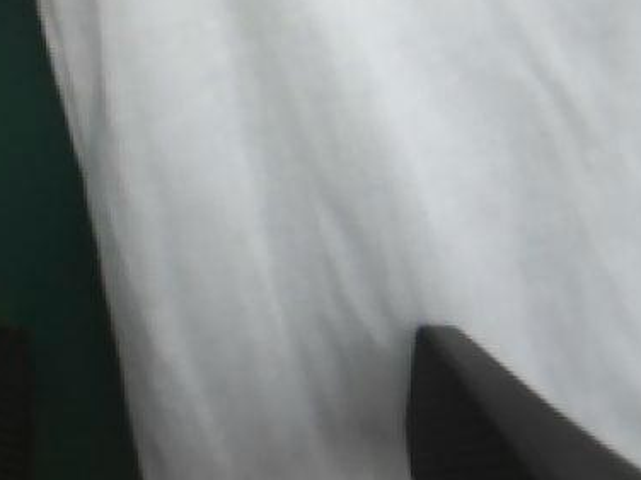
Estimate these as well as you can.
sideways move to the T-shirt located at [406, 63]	right by 2.4 cm
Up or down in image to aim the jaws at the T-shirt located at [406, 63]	up
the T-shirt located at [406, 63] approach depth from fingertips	1.3 cm
